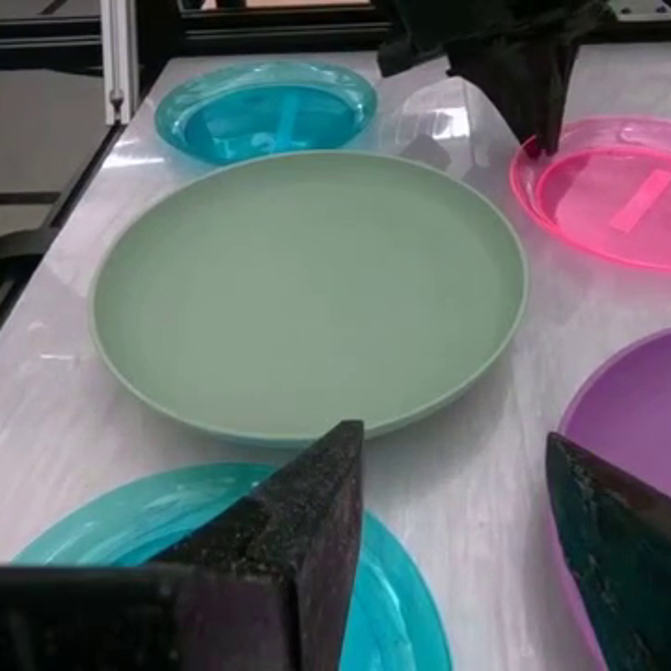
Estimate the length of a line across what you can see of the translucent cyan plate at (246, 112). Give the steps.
Physical size ≈ 15.1 cm
Opposite edges: (158, 125), (376, 94)
Size in pixels = √((376 - 158)² + (125 - 94)²) = 220 px
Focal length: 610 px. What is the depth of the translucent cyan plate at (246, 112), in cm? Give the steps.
Depth = focal length · physical size / size in pixels = 610 · 15.1 / 220 = 41.9 cm
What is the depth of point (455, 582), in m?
0.205
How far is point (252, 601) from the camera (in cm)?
5.1
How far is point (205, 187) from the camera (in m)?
0.319
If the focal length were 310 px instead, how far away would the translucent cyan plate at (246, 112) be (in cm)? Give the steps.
Depth = focal length · physical size / size in pixels = 310 · 15.1 / 220 = 21.3 cm
